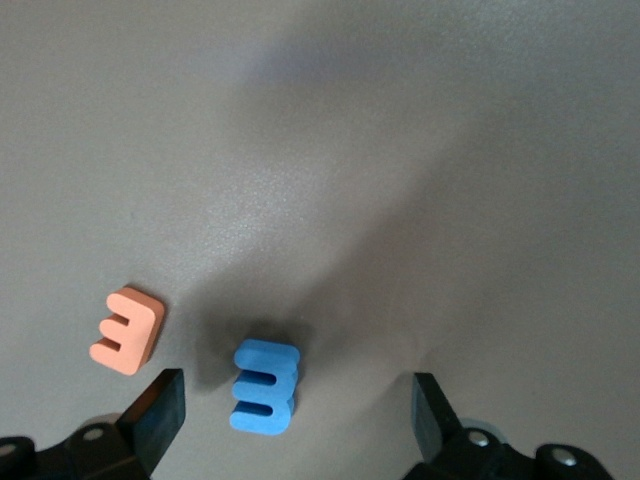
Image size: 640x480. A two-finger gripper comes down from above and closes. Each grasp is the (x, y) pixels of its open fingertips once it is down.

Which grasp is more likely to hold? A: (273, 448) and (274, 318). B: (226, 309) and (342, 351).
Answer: A

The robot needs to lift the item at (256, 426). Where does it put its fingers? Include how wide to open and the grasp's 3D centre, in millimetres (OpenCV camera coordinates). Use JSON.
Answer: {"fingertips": [[208, 376], [324, 395]], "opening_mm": 47, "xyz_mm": [-23, 56, 154]}

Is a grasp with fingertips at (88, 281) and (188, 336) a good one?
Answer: Yes

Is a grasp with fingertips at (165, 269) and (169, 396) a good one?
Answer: No

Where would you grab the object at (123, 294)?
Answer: [[81, 307], [180, 351]]

